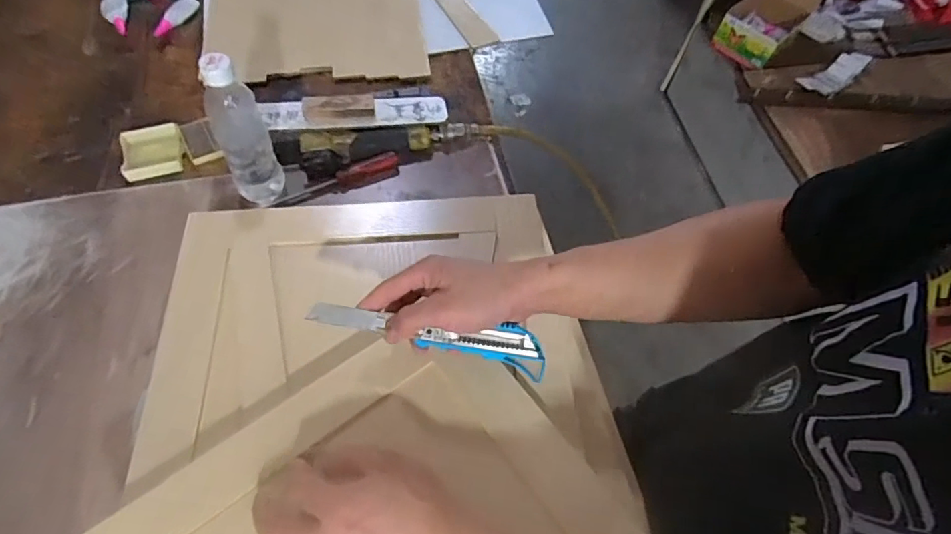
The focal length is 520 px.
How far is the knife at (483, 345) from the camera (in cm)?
44.4
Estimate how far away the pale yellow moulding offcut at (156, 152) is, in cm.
71.1
